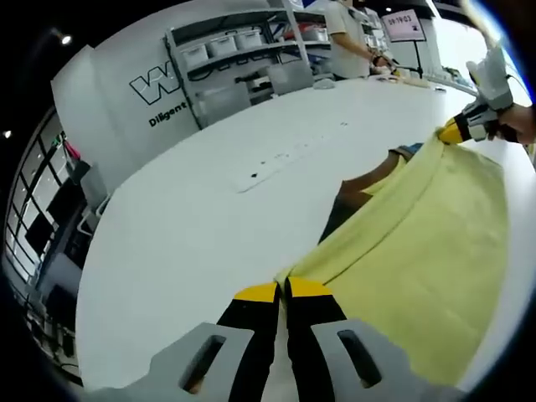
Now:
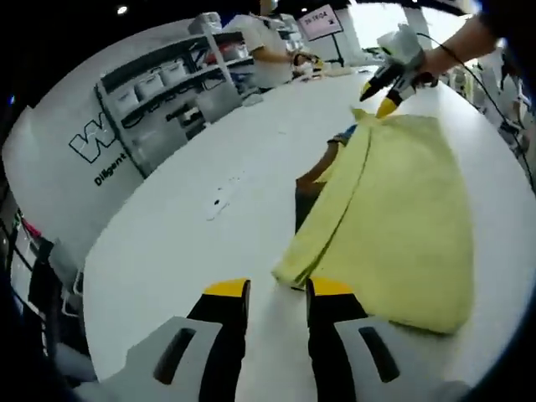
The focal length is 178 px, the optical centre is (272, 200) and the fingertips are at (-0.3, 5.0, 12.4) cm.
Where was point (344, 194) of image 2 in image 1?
[388, 218]
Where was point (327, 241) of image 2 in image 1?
[349, 264]
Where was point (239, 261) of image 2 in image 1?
[255, 245]
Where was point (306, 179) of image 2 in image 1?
[354, 185]
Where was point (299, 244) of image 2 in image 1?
[316, 257]
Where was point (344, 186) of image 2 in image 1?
[391, 208]
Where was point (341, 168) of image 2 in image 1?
[394, 186]
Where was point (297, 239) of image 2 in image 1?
[318, 251]
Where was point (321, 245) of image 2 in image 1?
[340, 266]
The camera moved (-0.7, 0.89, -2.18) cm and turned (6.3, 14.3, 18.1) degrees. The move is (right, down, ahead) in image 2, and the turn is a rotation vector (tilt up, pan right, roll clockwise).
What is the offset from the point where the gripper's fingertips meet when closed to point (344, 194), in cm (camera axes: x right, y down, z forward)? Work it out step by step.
Match in image 1: (388, 218)
Lens distortion: too large to triangulate
Estimated depth ≈ 18.1 cm
Right of the camera ≈ 7.7 cm
Down from the camera ≈ -0.6 cm
Offset = (right, down, depth) − fingertips = (7.7, -0.6, 18.1) − (-0.3, 5.0, 12.4) = (8.0, -5.6, 5.7) cm
Would closing now pinch that exact spot? no
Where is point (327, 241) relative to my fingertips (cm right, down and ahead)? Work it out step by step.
Match in image 1: (349, 264)
Lens distortion: noticeable, but triangulation still works here
Without the rotation = (349, 264) rotated by (-6.3, -14.3, -18.1) degrees = (321, 261)
Disparity in y = 261 − 241 = 20 px
Pixels from centre = 261 − 200 = 61 px
Depth = (focal length × move down − pixels from centre × move ahead) ÷ disparity = (178 × 0.89 − 61 × (-2.18)) ÷ 20 = (158.42 − (-132.98)) ÷ 20 = 291.4 ÷ 20 = 14.6 cm
Right of the camera ≈ 4.8 cm
Down from the camera ≈ 3.5 cm
Offset = (right, down, depth) − fingertips = (4.8, 3.5, 14.6) − (-0.3, 5.0, 12.4) = (5.1, -1.5, 2.2) cm
Would closing now pinch that exact spot? no
